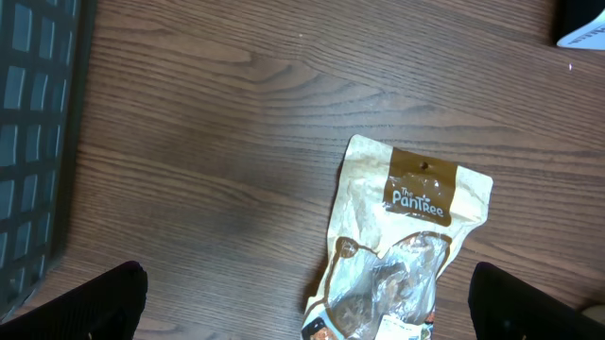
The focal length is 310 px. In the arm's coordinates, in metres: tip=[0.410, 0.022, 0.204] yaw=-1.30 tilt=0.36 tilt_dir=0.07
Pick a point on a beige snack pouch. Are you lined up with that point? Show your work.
Beige snack pouch: at (412, 201)
Spot straight below the gripper: (286, 183)
Gap right in the image ≈ 0.119 m
Gap up in the image ≈ -0.014 m
Image right, in the arm's axes = (cos(yaw), sin(yaw)) = (cos(-1.30), sin(-1.30)) = (0.267, -0.964)
Image up, in the arm's axes = (-sin(yaw), cos(yaw)) = (0.964, 0.267)
Move = gap right × image right + gap up × image up = 0.119 × (0.267, -0.964) + (-0.014) × (0.964, 0.267) = (0.018, -0.118) m
Goal = tip + move = (0.410, 0.022) + (0.018, -0.118) = (0.428, -0.096) m
Distance to move = √(0.018² + (-0.118)²) = 0.119 m
Lined up (within 0.02 m)? 0.119 ≥ 0.02, so no
